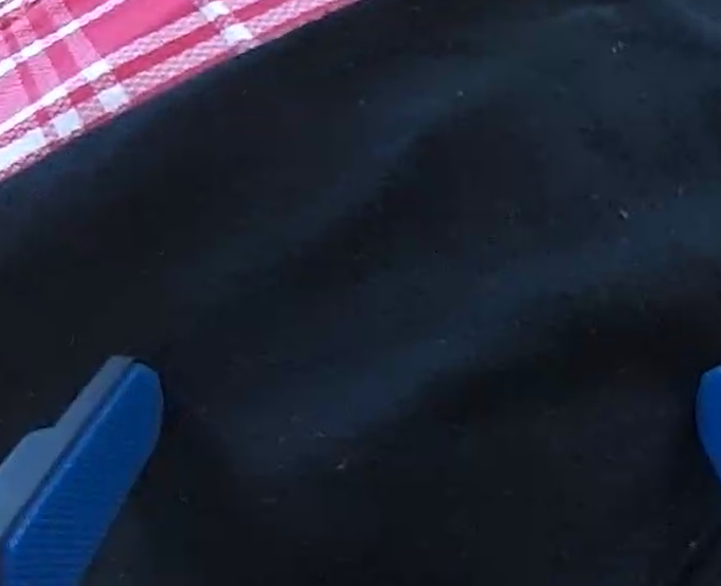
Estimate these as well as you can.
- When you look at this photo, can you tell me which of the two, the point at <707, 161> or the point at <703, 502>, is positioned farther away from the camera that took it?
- The point at <707, 161>
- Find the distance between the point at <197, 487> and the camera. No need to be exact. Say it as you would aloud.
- Eleven centimetres
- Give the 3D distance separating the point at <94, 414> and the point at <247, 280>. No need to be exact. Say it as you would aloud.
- Four centimetres
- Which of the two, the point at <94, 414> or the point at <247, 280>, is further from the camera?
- The point at <247, 280>
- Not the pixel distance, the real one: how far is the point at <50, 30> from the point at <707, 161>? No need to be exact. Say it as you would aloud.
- Twenty centimetres
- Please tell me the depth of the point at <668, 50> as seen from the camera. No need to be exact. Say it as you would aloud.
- Fourteen centimetres
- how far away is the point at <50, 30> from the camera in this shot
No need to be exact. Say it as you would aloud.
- Nineteen centimetres
